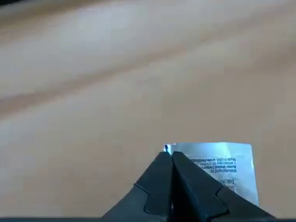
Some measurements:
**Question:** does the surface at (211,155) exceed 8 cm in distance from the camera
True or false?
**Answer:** True.

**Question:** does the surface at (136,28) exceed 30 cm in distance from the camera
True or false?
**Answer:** False.

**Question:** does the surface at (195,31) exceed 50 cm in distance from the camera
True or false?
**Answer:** False.

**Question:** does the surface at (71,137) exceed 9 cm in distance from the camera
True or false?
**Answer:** True.

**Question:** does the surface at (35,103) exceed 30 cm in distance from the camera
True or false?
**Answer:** False.

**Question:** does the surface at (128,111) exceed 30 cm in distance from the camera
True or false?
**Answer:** False.

